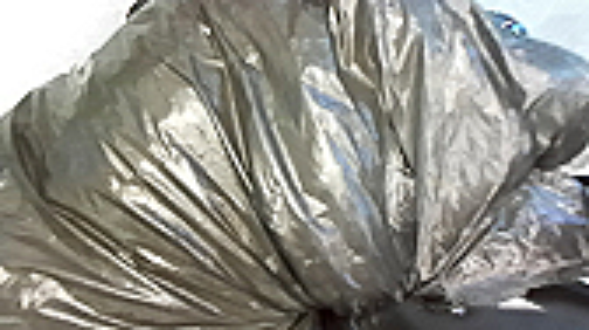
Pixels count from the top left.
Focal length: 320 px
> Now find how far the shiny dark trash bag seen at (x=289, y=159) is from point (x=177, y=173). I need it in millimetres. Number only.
43
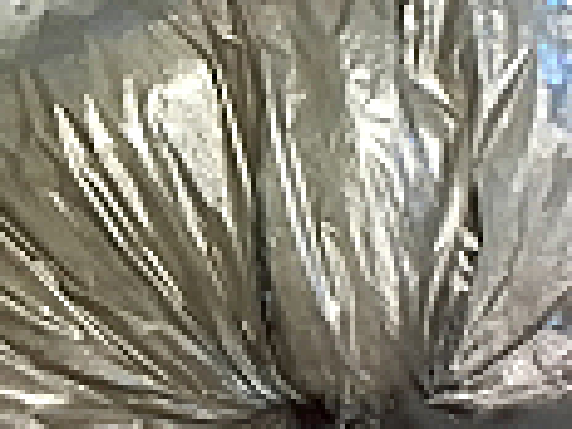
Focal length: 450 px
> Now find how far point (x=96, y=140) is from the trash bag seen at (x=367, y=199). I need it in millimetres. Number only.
76
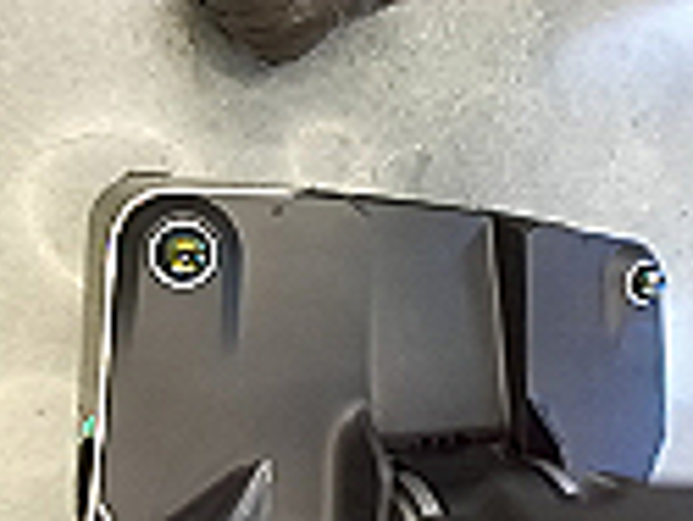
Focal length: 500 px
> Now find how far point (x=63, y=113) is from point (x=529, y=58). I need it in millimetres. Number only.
770
